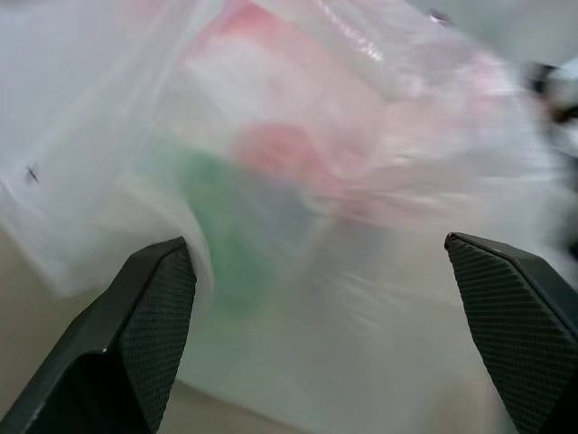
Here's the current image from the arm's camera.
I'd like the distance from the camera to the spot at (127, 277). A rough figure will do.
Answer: 69 millimetres.
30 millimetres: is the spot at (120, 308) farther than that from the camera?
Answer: Yes.
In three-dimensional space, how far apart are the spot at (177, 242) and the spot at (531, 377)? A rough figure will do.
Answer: 80 millimetres.
